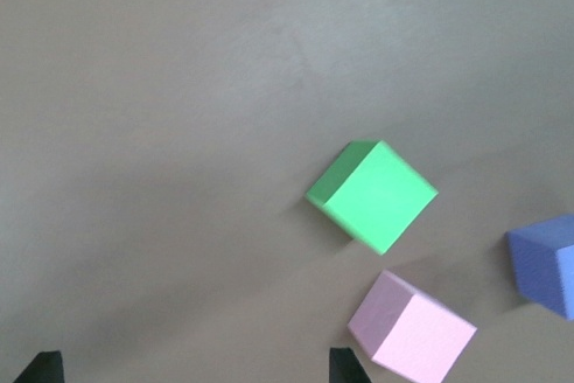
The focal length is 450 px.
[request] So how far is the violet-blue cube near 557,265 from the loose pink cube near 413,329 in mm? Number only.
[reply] 123
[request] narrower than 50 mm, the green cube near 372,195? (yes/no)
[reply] No
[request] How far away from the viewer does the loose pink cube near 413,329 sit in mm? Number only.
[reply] 343
